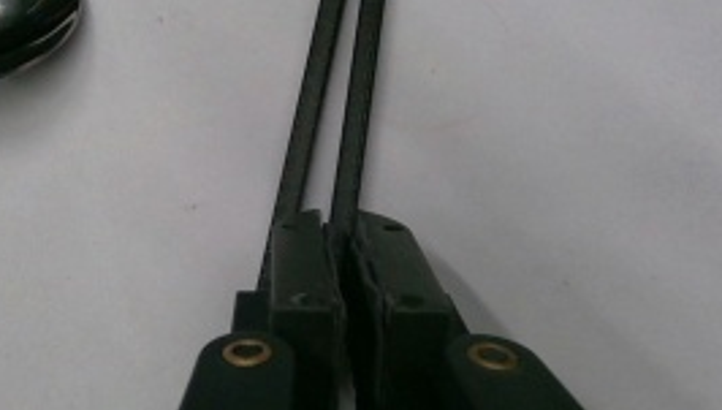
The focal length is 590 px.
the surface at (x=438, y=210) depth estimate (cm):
11.9
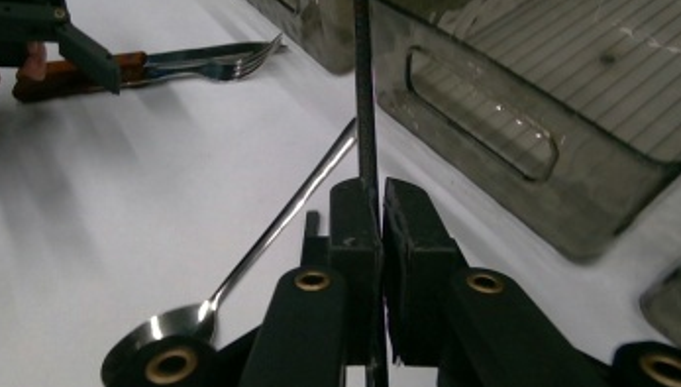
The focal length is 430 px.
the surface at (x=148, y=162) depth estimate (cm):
26.1
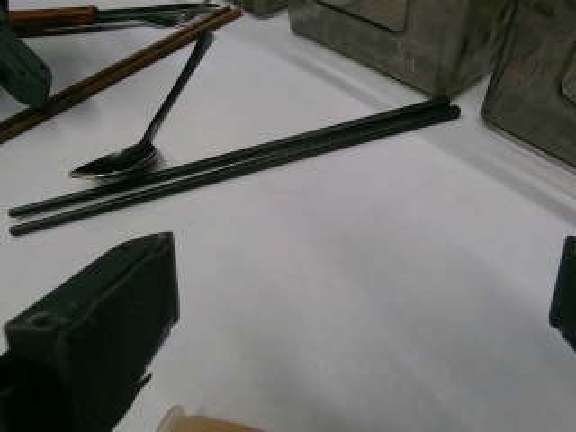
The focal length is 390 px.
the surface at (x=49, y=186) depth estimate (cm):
22.0
